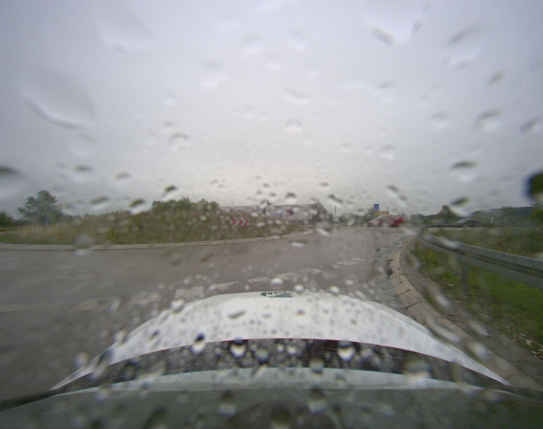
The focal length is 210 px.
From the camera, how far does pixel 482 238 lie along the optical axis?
14086mm

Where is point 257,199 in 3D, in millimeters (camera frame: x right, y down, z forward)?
(-959, -1042, 14191)

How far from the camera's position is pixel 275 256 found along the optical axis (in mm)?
7563

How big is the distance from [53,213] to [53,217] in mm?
639

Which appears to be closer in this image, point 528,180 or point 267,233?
point 528,180

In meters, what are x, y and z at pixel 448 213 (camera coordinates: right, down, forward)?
(34.66, -0.16, 39.65)

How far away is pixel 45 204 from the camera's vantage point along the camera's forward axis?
3357cm

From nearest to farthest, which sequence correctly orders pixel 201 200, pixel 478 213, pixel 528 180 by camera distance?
1. pixel 528 180
2. pixel 201 200
3. pixel 478 213

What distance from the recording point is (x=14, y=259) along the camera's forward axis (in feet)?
24.7

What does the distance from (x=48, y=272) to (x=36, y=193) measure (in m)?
42.1

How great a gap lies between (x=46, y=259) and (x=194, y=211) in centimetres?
1035

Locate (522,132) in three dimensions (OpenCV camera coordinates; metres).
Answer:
(3.53, -1.14, 2.82)

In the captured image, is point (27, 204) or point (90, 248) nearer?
point (90, 248)

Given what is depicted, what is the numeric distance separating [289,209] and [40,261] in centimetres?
2823

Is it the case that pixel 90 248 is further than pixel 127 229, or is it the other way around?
pixel 127 229

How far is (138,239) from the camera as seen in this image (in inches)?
456

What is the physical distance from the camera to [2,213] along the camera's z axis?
1358 inches

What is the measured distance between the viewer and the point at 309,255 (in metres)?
7.51

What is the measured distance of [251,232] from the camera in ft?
46.3

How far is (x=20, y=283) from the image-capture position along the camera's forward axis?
4812 millimetres

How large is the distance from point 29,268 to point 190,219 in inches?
388

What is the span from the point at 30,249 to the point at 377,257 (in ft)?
48.6

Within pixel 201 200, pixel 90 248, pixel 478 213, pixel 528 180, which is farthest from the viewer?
pixel 478 213
